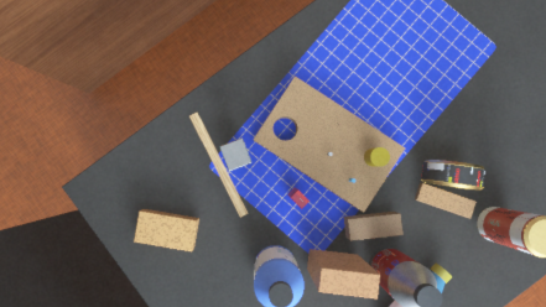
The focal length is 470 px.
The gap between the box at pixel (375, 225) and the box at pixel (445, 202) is 3.7 centimeters.
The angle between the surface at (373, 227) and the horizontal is 0 deg.
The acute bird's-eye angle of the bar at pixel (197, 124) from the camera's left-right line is 63 deg.
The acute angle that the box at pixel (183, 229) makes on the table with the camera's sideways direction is 10 deg.
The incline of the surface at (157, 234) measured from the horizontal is 0 deg.
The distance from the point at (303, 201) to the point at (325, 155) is 8.4 centimeters.
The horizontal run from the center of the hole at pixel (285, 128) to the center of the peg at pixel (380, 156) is 13.9 centimeters.
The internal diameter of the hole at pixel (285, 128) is 3.7 centimeters.
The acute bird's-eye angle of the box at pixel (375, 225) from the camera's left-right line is 6 deg.
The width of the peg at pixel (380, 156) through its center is 2.8 centimeters.
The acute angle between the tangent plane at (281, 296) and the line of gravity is 90 deg.
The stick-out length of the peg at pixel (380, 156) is 4.2 centimeters.
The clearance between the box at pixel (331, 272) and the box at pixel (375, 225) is 2.5 centimeters.
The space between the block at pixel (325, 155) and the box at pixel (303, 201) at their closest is 2.5 centimeters.
